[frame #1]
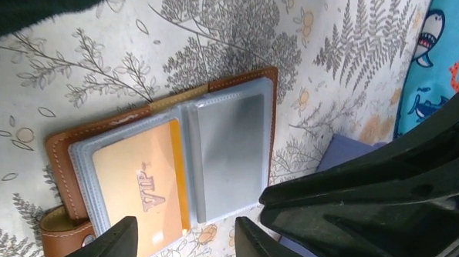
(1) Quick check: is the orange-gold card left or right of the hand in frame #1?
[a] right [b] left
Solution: [b] left
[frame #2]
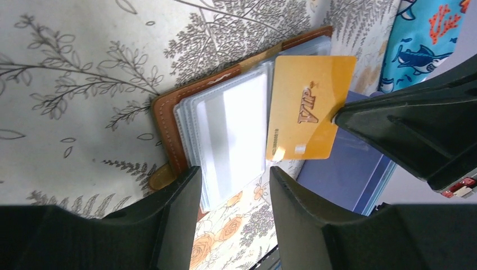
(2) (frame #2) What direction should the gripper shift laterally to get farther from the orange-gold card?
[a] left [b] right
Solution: [a] left
